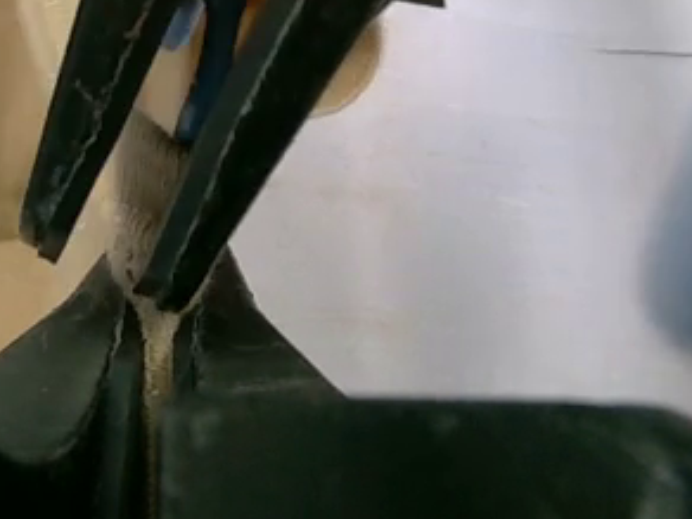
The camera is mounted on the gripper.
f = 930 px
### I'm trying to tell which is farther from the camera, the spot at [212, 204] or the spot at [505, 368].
The spot at [505, 368].

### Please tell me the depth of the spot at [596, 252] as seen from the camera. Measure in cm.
50.5 centimetres.

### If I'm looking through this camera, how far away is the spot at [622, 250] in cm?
51.0 centimetres.

